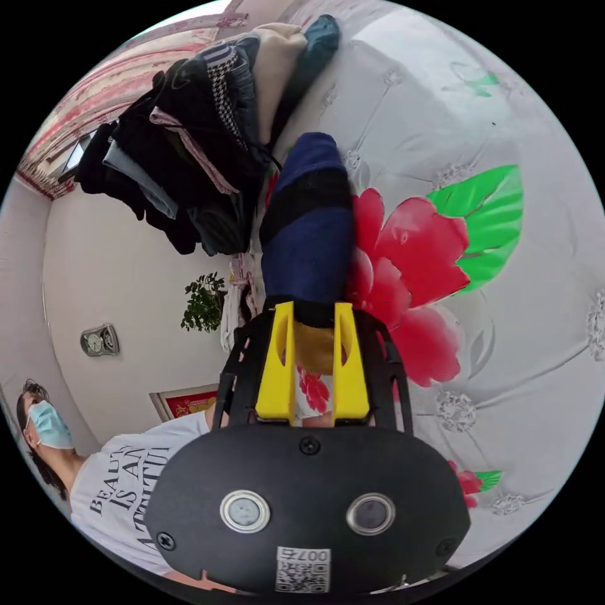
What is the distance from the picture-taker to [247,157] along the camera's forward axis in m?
0.435

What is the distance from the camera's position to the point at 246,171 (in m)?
0.496

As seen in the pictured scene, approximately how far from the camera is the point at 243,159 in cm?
43.6
